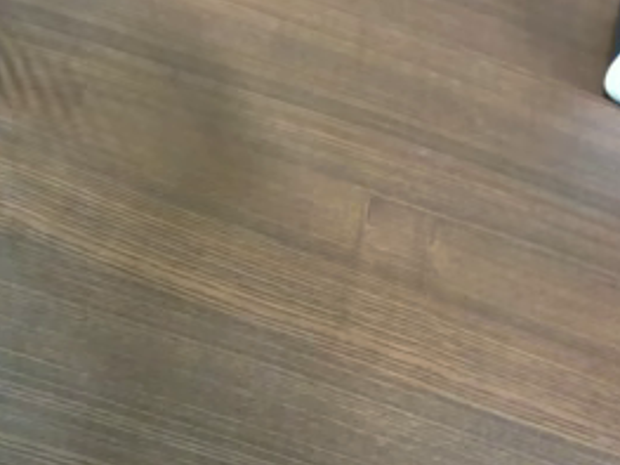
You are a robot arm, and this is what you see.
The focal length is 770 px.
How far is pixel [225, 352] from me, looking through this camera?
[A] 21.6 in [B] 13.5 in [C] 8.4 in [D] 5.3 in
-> B
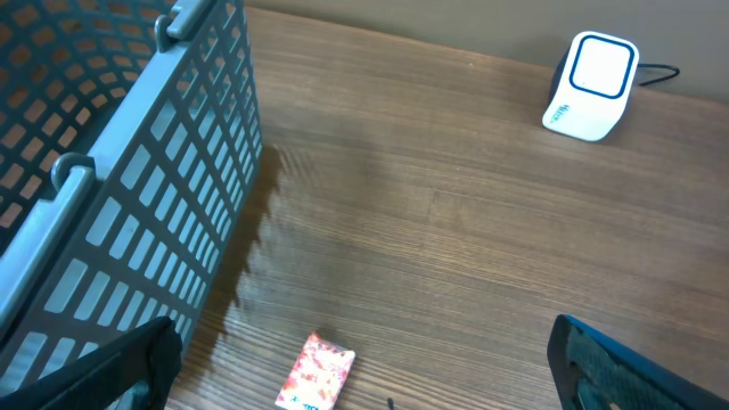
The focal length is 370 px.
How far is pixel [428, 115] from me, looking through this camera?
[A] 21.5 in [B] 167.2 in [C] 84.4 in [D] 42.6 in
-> A
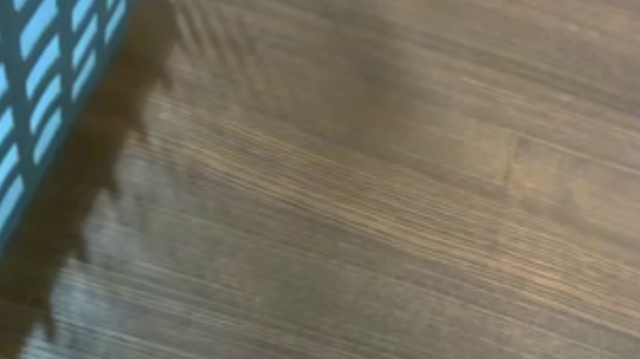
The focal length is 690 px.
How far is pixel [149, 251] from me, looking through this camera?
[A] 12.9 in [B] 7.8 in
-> A
